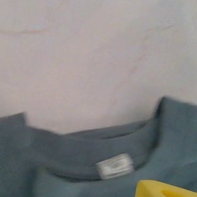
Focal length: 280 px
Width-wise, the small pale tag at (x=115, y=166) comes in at 0.6 in.
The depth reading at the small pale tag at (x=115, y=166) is 8.9 in.
